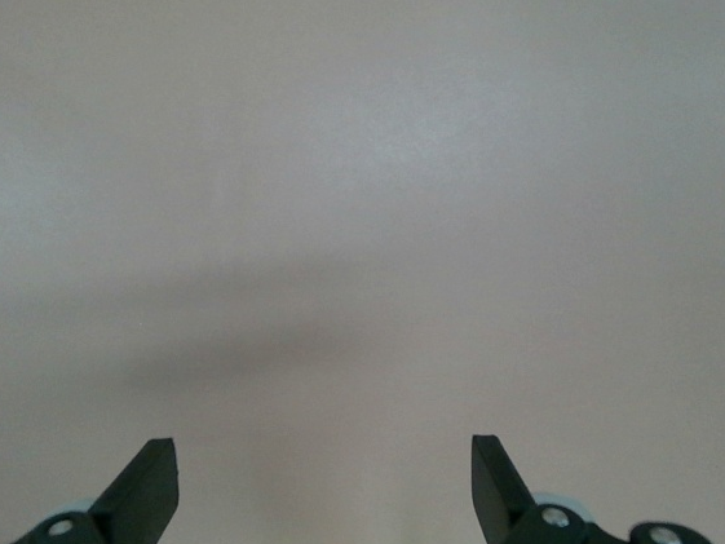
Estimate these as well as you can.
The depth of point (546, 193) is 0.622 m.
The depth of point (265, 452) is 0.673 m.
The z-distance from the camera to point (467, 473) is 0.684 m.
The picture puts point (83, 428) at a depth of 0.662 m.
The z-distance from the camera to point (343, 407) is 0.665 m.
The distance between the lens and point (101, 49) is 0.582 m.
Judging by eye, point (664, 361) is 0.663 m from the camera.
